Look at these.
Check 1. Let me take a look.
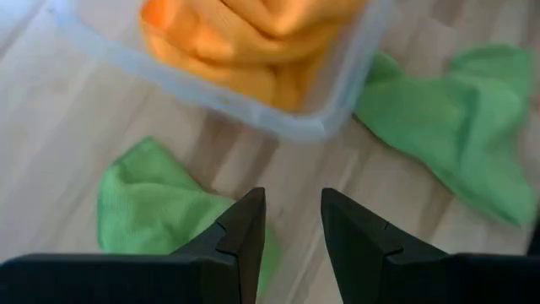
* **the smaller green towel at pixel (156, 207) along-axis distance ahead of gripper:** 12.5 centimetres
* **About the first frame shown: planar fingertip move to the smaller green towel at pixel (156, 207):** 11.8 centimetres left / 7.8 centimetres down
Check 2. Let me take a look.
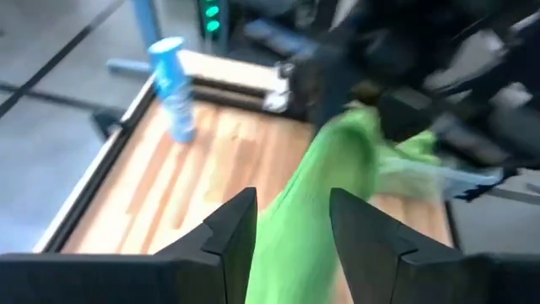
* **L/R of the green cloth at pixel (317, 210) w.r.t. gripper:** right
